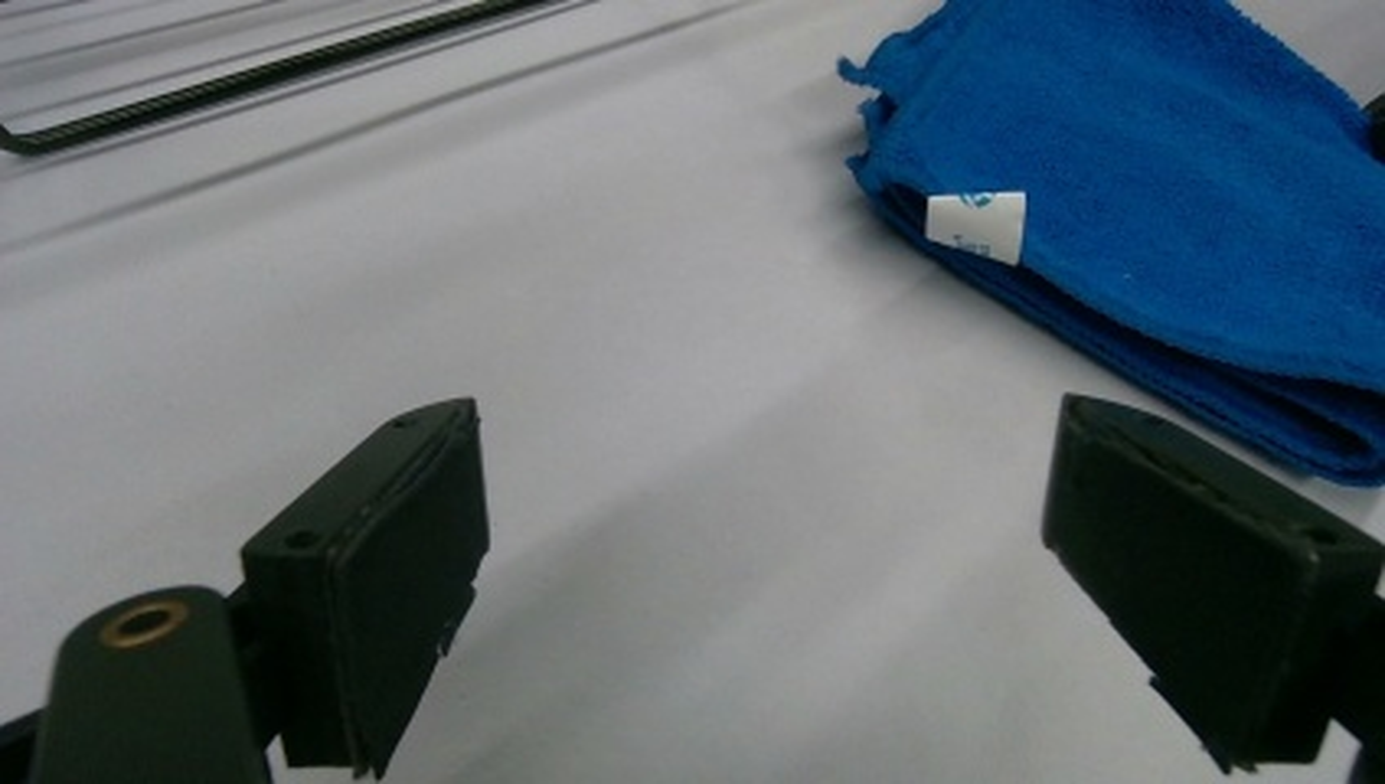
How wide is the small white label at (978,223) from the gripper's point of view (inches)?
It's about 0.5 in across.
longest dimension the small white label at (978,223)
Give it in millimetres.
My estimate is 21 mm.
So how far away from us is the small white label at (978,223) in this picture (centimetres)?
I'd say 16.3 cm.
